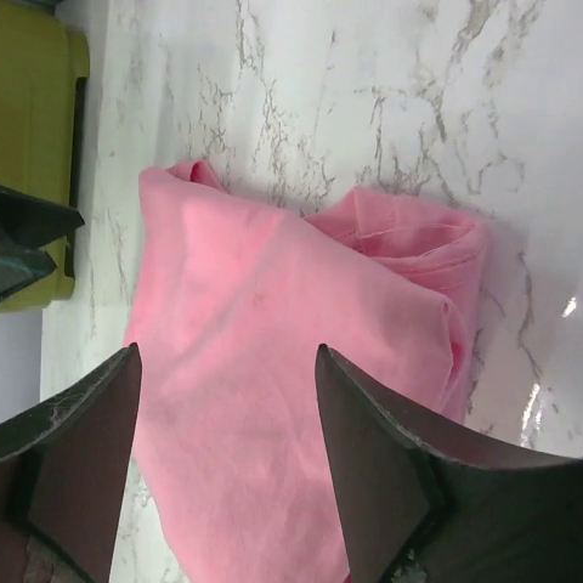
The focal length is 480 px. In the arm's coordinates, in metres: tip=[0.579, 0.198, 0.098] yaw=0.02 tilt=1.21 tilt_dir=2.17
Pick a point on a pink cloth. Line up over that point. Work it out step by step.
Pink cloth: pixel (248, 284)
Where the gripper would land: (390, 345)
Gap right in the picture ≈ -0.058 m
Gap up in the picture ≈ 0.027 m
Picture right, in the arm's axes = (cos(yaw), sin(yaw)) = (cos(0.02), sin(0.02)) = (1.000, 0.020)
Picture up, in the arm's axes = (-sin(yaw), cos(yaw)) = (-0.020, 1.000)
Move = gap right · picture right + gap up · picture up = -0.058 · (1.000, 0.020) + 0.027 · (-0.020, 1.000) = (-0.059, 0.026) m
Target = tip + move = (0.579, 0.198) + (-0.059, 0.026) = (0.520, 0.224) m
Distance to move = √((-0.059)² + 0.026²) = 0.064 m
Already lined up (within 0.02 m)? 0.064 ≥ 0.02, so no
